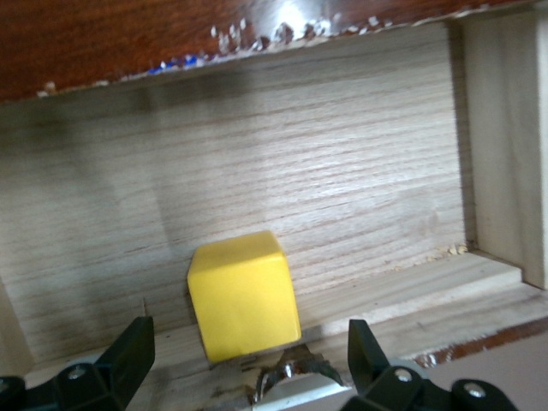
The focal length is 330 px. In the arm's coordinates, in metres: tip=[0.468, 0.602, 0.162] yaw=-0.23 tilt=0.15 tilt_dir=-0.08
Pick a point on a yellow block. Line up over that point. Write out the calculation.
Yellow block: pixel (241, 286)
Spot straight below the gripper: (252, 320)
Gap right in the image ~ -0.006 m
Gap up in the image ~ 0.019 m
Image right, in the arm's axes = (cos(yaw), sin(yaw)) = (cos(-0.23), sin(-0.23)) = (0.974, -0.228)
Image up, in the arm's axes = (-sin(yaw), cos(yaw)) = (0.228, 0.974)
Move = gap right * image right + gap up * image up = -0.006 * (0.974, -0.228) + 0.019 * (0.228, 0.974) = (-0.002, 0.020) m
Goal = tip + move = (0.468, 0.602) + (-0.002, 0.020) = (0.466, 0.622) m
Length of the move = sqrt((-0.002)**2 + 0.020**2) = 0.02010 m
Lined up to begin with (within 0.02 m)? 0.02010 >= 0.02, so no
